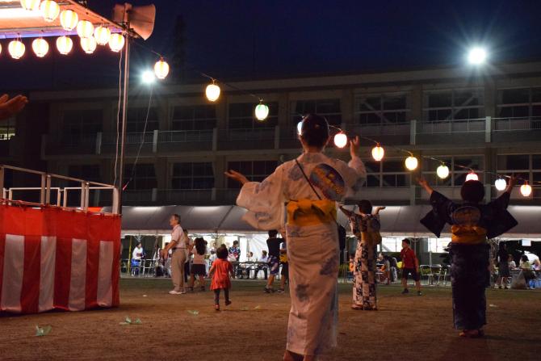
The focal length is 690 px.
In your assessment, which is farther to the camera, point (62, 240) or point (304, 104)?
point (304, 104)

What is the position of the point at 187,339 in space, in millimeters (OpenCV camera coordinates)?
(-885, 1701, 7375)

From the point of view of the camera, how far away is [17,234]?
988 cm

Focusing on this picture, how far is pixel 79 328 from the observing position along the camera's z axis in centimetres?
839

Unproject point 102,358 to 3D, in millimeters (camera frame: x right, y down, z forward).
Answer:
(-1452, 1546, 5977)

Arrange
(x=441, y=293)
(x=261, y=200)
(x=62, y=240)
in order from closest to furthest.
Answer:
(x=261, y=200) < (x=62, y=240) < (x=441, y=293)

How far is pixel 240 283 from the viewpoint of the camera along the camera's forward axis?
81.7 feet

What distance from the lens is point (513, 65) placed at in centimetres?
3170

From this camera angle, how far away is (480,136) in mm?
32594

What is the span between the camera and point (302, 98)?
36469mm

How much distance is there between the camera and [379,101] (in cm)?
3534

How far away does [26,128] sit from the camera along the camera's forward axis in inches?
1592

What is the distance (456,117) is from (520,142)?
347 cm

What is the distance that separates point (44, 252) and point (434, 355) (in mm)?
6316

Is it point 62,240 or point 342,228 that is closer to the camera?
point 342,228

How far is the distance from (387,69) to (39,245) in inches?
1021

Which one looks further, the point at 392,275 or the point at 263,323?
the point at 392,275

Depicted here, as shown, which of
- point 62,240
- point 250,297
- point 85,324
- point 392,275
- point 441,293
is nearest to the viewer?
point 85,324

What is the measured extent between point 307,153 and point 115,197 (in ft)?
24.8

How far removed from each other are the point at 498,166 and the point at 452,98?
4039mm

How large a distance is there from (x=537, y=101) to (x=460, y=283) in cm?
2730

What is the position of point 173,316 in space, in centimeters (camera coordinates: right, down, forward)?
(-141, 197, 996)

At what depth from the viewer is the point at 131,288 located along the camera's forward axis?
19.2 metres
